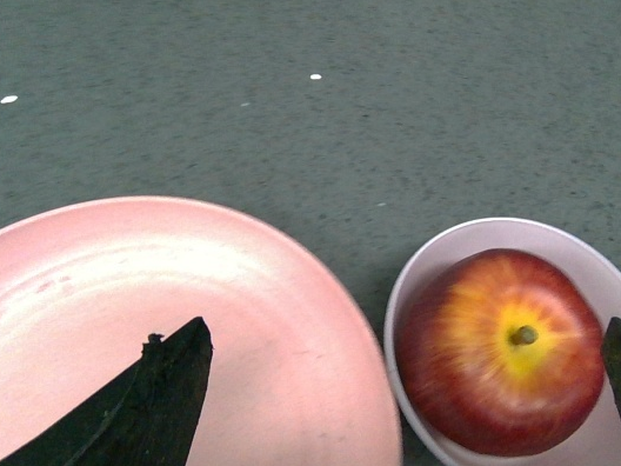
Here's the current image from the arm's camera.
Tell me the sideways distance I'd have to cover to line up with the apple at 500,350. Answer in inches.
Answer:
Roughly 1.6 inches to the right for the apple at 500,350.
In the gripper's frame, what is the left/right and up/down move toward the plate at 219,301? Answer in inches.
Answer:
In the gripper's own frame, pointing the fingers straight at the plate at 219,301 calls for a shift of 3.0 inches to the left and 2.7 inches down.
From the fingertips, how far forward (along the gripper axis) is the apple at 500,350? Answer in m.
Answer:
Still 0.048 metres.
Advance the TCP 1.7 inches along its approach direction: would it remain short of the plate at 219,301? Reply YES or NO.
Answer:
YES
